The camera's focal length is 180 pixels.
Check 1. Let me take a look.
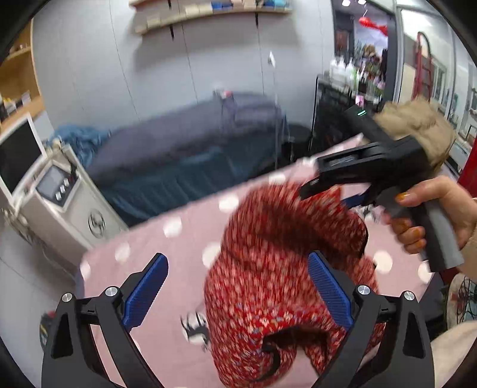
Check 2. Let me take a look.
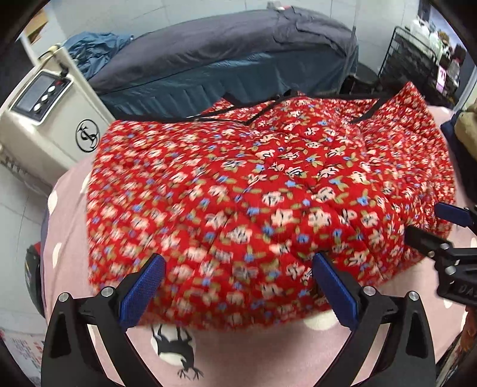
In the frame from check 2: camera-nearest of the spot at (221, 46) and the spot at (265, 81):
the spot at (221, 46)
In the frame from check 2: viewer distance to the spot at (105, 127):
63.9 centimeters
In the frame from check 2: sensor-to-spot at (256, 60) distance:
62.8 centimeters
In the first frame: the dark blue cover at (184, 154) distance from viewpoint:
103.8 centimeters
